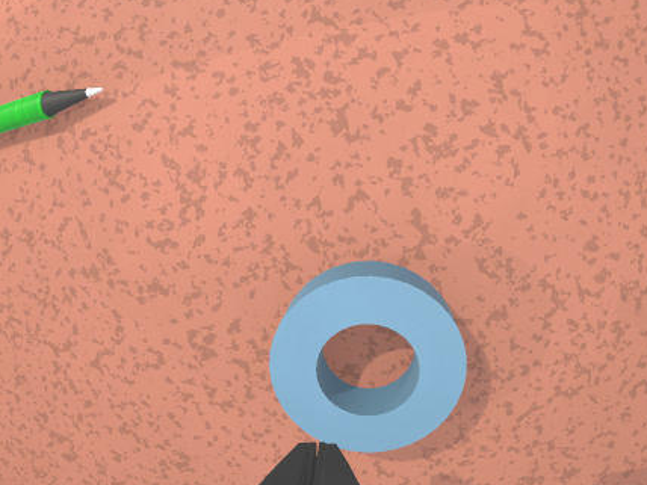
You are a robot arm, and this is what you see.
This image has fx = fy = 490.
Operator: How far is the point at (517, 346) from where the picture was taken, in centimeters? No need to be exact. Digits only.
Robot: 16
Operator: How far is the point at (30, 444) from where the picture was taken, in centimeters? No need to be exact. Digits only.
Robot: 19
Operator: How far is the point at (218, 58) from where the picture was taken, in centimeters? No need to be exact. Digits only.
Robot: 15
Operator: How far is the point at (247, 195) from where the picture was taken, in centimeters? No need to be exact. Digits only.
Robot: 16
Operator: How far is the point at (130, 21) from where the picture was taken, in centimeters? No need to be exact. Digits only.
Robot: 15
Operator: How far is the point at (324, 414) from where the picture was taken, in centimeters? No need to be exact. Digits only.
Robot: 15
